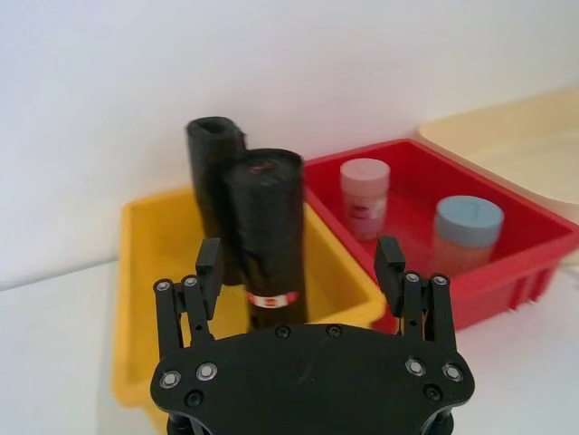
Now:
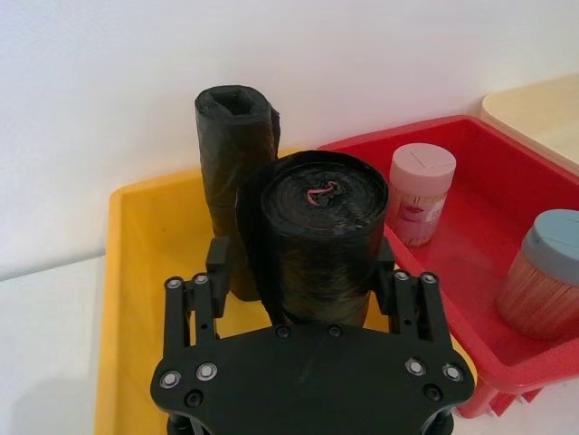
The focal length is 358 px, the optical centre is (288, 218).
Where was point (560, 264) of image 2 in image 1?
[456, 231]
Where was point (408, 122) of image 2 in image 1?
[359, 146]
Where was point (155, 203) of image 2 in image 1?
[156, 214]
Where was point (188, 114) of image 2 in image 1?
[180, 143]
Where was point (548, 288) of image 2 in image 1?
[453, 252]
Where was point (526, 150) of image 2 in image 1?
[448, 160]
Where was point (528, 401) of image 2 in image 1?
hidden
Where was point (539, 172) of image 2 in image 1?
[458, 175]
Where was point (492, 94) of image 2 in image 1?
[428, 122]
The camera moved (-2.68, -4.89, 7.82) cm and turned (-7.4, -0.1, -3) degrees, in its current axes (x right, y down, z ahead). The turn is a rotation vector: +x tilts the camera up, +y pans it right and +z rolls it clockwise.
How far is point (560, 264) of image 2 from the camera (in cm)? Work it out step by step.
In image 1: (456, 231)
Lens distortion: small
Corrected for the turn = (456, 231) rotated by (7.4, 0.1, 3) degrees = (457, 194)
Disparity in x = 457 - 560 = -103 px
Pixels from centre = 457 - 288 = 169 px
Depth = (focal length × move right - pixels from centre × move ahead) / disparity = (358 × (-2.68) - 169 × 7.82) / (-103) = (-959.44 - 1321.58) / (-103) = -2281.02 / (-103) = 22.1 cm
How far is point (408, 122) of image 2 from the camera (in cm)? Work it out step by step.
In image 1: (359, 146)
Lens distortion: small
Corrected for the turn = (359, 146) rotated by (7.4, 0.1, 3) degrees = (367, 100)
Disparity in x = 367 - 408 = -41 px
Pixels from centre = 367 - 288 = 79 px
Depth = (focal length × move right - pixels from centre × move ahead) / disparity = (358 × (-2.68) - 79 × 7.82) / (-41) = (-959.44 - 617.78) / (-41) = -1577.22 / (-41) = 38.5 cm
